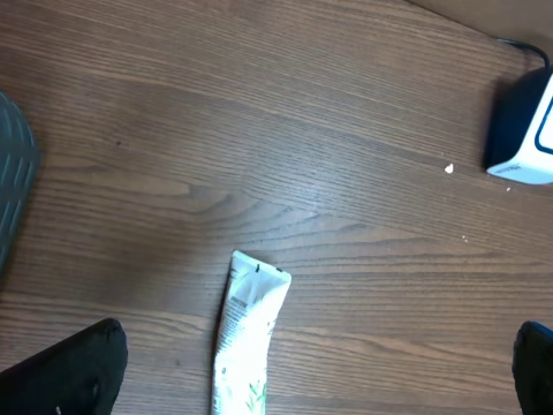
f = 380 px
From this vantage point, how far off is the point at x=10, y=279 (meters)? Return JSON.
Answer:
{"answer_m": 0.343}
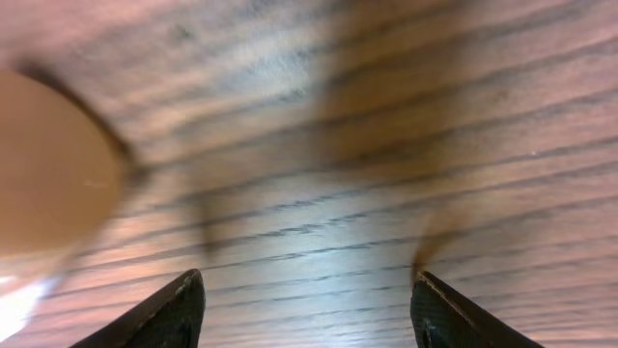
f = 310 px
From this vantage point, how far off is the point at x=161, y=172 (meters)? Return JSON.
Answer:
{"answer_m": 0.092}
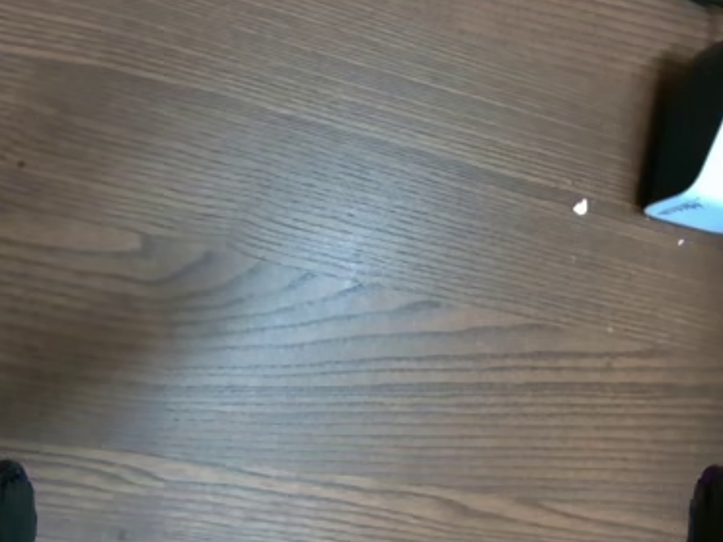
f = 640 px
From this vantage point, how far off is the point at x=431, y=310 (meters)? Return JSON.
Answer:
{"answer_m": 0.409}
